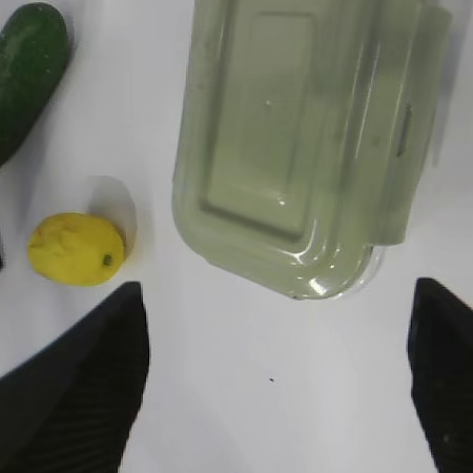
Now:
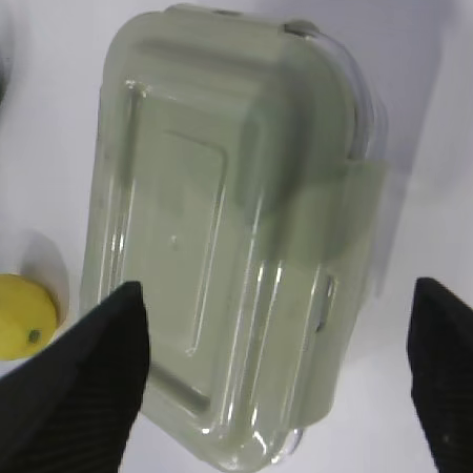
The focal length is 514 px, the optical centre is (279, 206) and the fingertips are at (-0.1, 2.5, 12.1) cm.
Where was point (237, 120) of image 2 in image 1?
out of view
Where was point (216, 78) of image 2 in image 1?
out of view
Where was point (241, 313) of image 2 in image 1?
[332, 145]
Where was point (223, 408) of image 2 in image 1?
[315, 232]
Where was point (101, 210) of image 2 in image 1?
[200, 93]
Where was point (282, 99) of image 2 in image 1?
out of view
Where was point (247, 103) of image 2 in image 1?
out of view
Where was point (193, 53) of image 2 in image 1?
out of view
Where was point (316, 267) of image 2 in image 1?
[399, 88]
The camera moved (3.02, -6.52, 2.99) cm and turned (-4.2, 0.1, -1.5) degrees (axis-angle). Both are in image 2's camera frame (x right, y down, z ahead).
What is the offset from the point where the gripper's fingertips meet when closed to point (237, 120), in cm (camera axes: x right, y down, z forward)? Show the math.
Same point in image 1: out of view, so can't triangulate
Depth: about 14.4 cm
Right of the camera = (x - centre x) * depth / focal length = (237 - 279) * 14.4 / 514 = -1.2 cm
Down from the camera = (y - centre y) * depth / focal length = (120 - 206) * 14.4 / 514 = -2.4 cm
Offset = (right, down, depth) - fingertips = (-1.2, -2.4, 14.4) - (-0.1, 2.5, 12.1) = (-1.1, -4.9, 2.3) cm
Would closing now pinch that exact spot? no
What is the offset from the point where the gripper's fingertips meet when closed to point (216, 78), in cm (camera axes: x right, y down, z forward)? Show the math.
Same point in image 1: out of view, so can't triangulate
Depth: about 14.7 cm
Right of the camera = (x - centre x) * depth / focal length = (216 - 279) * 14.7 / 514 = -1.8 cm
Down from the camera = (y - centre y) * depth / focal length = (78 - 206) * 14.7 / 514 = -3.7 cm
Offset = (right, down, depth) - fingertips = (-1.8, -3.7, 14.7) - (-0.1, 2.5, 12.1) = (-1.7, -6.2, 2.6) cm
Would closing now pinch that exact spot? no
